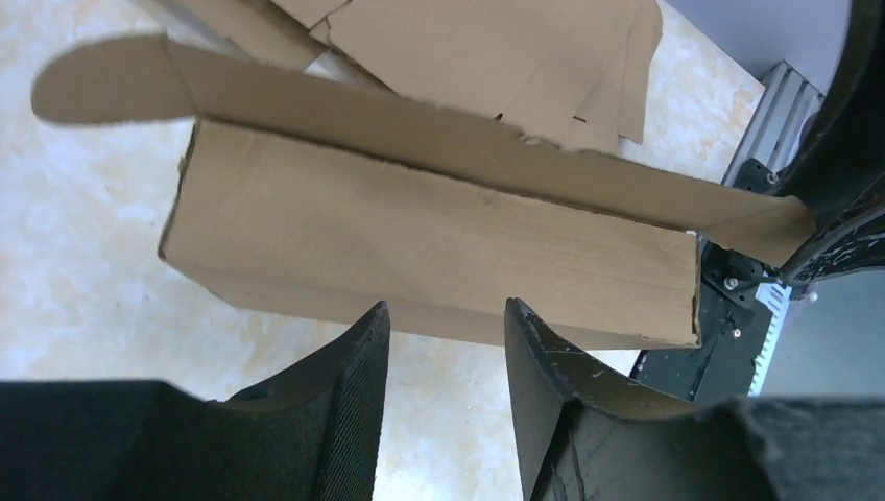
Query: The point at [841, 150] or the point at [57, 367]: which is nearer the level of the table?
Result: point at [57, 367]
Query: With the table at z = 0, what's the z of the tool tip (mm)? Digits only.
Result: 229
